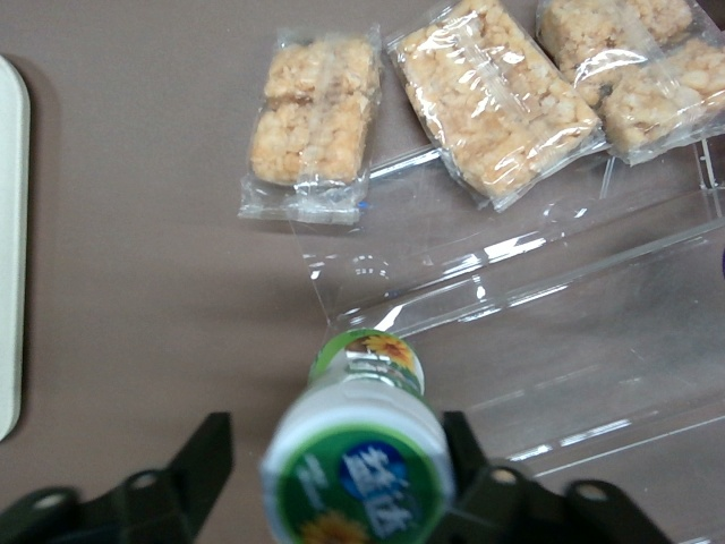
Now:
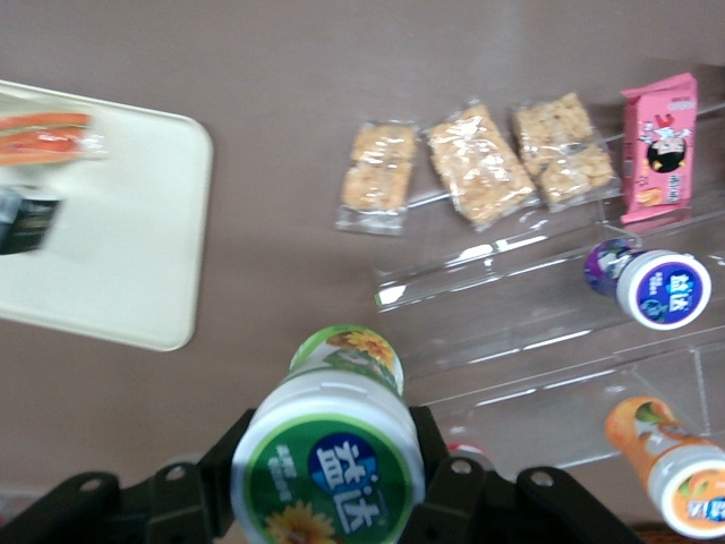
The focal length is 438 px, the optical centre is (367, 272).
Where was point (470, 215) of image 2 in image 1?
[480, 182]
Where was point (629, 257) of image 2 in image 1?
out of view
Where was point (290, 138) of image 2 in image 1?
[164, 75]
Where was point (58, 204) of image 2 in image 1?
out of view
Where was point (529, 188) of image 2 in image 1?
[588, 122]
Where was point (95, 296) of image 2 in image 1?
out of view
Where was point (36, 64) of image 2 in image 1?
out of view
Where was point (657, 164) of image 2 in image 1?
out of view
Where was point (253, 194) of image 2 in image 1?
[107, 174]
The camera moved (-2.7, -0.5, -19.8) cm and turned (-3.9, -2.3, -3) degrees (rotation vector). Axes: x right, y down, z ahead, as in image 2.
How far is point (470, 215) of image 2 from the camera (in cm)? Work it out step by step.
Same point in image 1: (480, 182)
Lens distortion: small
Corrected for the turn = (480, 182) rotated by (3.9, 2.3, 3) degrees = (506, 156)
Disparity in y = 156 - 215 = -59 px
Pixels from centre = 156 - 272 = -116 px
Depth = (focal length · move down - pixels from centre · move ahead) / disparity = (438 · (-0.5) - (-116) · (-19.8)) / (-59) = (-219 - 2296.8) / (-59) = -2515.8 / (-59) = 42.6 cm
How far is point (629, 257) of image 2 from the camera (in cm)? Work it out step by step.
Same point in image 1: out of view, so can't triangulate
Estimated depth ≈ 32.2 cm
